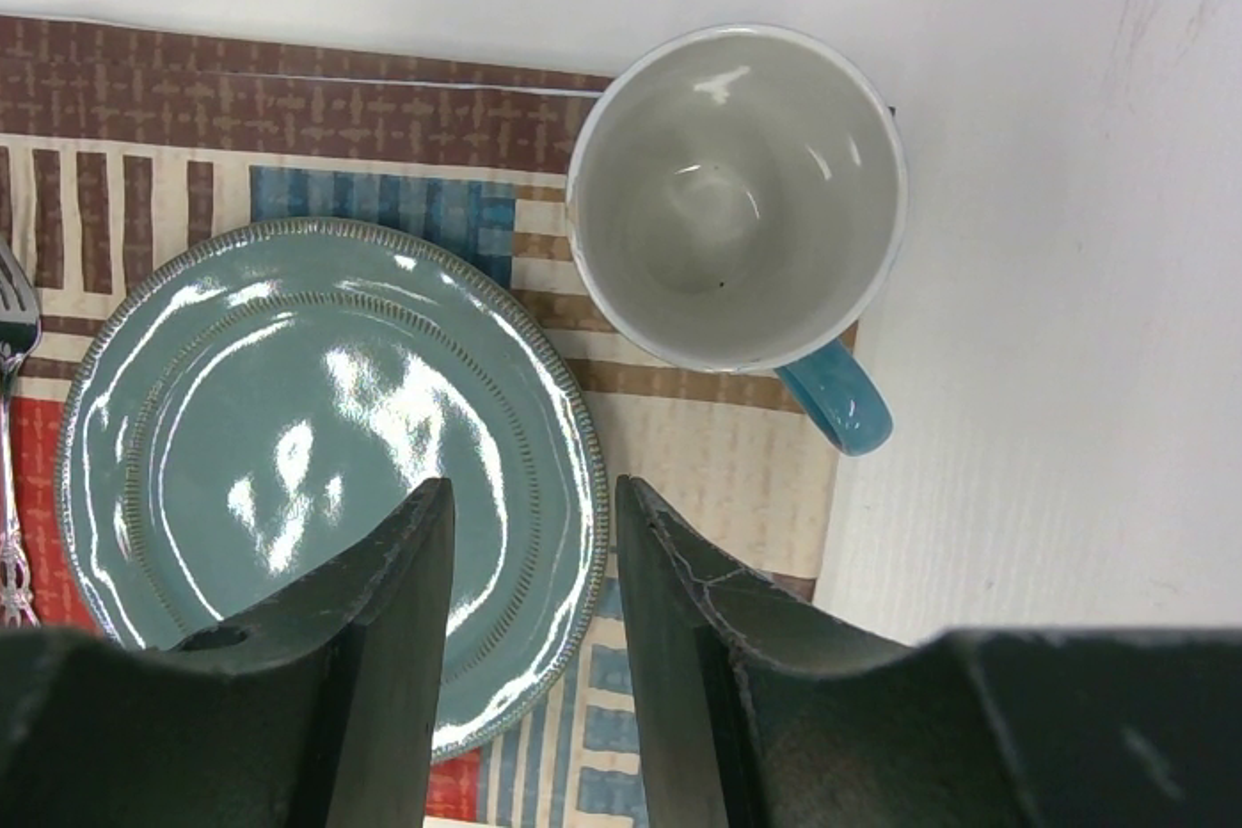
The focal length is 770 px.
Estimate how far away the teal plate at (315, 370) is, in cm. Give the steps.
Actual size ≈ 21.5 cm
Edge pixels: (79, 372), (603, 563)
Size in the image = sqrt((603 - 79)^2 + (563 - 372)^2) = 558 px
Distance = focal length * actual size / size in the image = 770 * 21.5 / 558 = 29.7 cm
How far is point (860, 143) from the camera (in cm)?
19.0
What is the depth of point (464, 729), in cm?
30.3
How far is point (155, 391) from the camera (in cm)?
30.3
